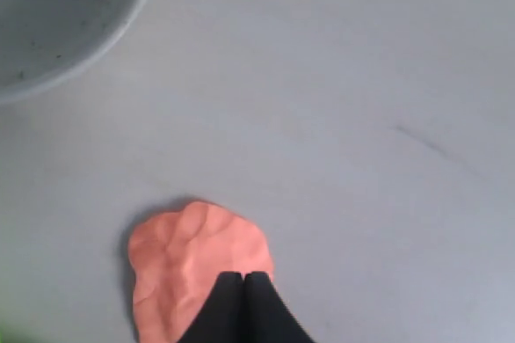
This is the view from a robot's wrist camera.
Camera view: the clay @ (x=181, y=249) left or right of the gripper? Pretty sure it's left.
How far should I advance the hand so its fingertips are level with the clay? Around 0.063 m forward.
